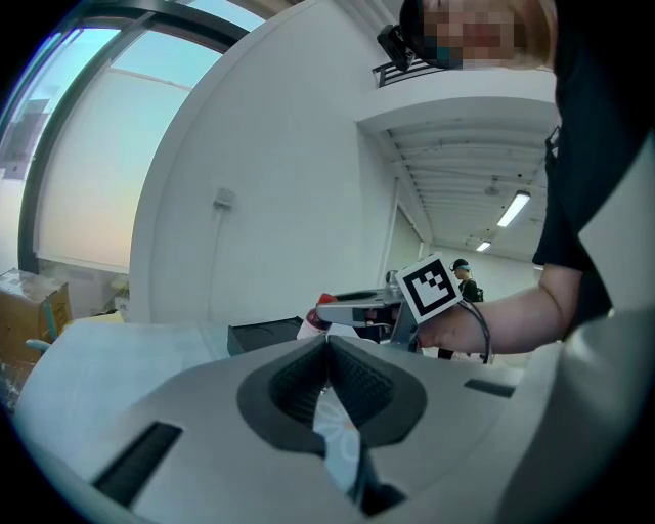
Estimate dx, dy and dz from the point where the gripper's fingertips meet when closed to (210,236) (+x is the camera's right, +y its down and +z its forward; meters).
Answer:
(-0.547, -0.169, 0.500)

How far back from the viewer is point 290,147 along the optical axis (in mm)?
794

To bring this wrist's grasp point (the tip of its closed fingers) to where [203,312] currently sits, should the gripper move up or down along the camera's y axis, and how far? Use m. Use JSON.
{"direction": "down", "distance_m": 0.198}

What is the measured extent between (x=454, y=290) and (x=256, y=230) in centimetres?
84.0

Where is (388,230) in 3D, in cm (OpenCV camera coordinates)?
(82.8, -42.3, 199.2)

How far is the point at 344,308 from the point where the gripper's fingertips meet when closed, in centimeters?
9.2

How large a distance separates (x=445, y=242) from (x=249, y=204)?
524.6cm

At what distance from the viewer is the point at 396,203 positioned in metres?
1.991

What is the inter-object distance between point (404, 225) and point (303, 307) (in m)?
2.731

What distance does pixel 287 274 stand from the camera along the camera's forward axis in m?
0.969

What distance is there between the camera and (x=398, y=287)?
0.184m

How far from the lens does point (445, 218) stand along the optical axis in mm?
2954

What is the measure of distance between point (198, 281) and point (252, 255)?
30.2 centimetres

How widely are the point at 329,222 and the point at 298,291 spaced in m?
0.558

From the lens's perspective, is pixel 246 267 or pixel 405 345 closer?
pixel 405 345

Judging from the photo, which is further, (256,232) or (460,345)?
(256,232)

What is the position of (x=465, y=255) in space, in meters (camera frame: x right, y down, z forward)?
(4.106, -0.196, 3.708)

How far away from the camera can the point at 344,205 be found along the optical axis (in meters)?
1.253

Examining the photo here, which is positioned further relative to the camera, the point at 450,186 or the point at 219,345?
the point at 450,186

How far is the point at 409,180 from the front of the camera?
6.869ft

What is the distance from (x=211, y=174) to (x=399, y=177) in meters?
2.285

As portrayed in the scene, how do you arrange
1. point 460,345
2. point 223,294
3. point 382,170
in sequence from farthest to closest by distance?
point 382,170
point 223,294
point 460,345

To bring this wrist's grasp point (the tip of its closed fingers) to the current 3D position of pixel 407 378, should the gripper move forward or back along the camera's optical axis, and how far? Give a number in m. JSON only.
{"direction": "back", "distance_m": 0.055}

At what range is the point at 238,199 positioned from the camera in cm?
67.2

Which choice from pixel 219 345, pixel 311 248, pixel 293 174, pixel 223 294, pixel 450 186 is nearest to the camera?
pixel 219 345

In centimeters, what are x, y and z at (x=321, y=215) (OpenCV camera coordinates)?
(-3.9, -33.7, 109.0)

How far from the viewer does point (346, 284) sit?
1.489m
